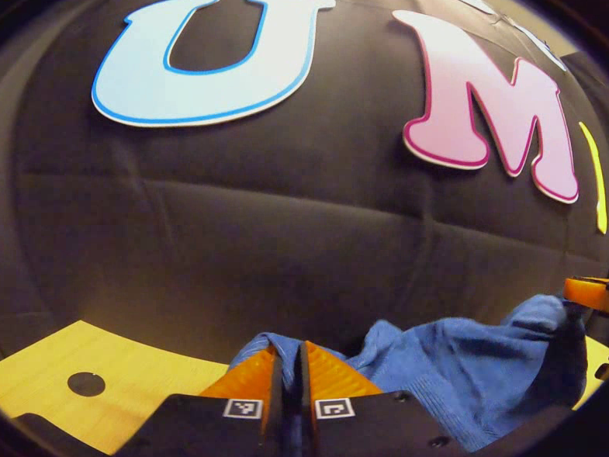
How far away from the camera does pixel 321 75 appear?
0.220m

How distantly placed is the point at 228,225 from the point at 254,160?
0.076 meters

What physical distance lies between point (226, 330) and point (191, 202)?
0.550 feet

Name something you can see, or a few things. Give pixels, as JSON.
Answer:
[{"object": "table", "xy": [41, 375]}, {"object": "garment", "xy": [460, 379]}]

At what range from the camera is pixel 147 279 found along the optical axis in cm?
24.2

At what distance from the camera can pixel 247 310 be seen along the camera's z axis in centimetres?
25.0

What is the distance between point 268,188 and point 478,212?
0.808ft

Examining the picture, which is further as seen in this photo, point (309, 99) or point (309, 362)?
point (309, 99)

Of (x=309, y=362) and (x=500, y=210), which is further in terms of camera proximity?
(x=500, y=210)

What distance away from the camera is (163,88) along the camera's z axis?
20.3 cm

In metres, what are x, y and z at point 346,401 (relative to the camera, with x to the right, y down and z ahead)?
(0.015, 0.064, 0.062)

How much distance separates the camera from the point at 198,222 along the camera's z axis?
0.234 metres

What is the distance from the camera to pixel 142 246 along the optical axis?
0.236 metres

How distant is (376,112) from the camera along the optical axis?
229 mm

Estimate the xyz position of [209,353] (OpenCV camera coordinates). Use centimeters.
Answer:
(-11.9, 18.0, 26.1)

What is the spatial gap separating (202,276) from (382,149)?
0.241m

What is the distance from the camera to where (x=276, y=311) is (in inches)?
9.89

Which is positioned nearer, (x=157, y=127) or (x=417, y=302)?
(x=157, y=127)
